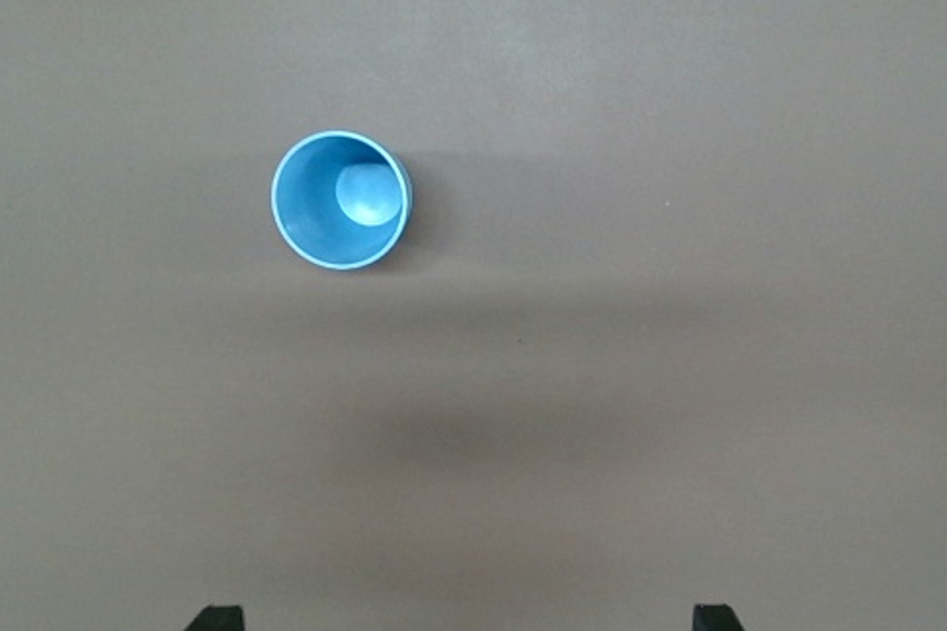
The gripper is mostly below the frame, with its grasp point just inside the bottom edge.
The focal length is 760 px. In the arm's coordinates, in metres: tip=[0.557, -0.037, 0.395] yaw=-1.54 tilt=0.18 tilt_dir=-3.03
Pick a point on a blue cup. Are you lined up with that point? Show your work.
Blue cup: at (342, 194)
Going straight down, the gripper lands at: (496, 274)
Offset right in the image ~ -0.107 m
Offset up in the image ~ 0.060 m
Image right, in the arm's axes = (cos(yaw), sin(yaw)) = (cos(-1.54), sin(-1.54)) = (0.031, -1.000)
Image up, in the arm's axes = (-sin(yaw), cos(yaw)) = (1.000, 0.031)
Move = offset right * image right + offset up * image up = -0.107 * (0.031, -1.000) + 0.060 * (1.000, 0.031) = (0.057, 0.109) m
Goal = tip + move = (0.557, -0.037) + (0.057, 0.109) = (0.614, 0.072) m
Distance to move = sqrt(0.057**2 + 0.109**2) = 0.123 m
Lined up (within 0.02 m)? 0.123 >= 0.02, so no
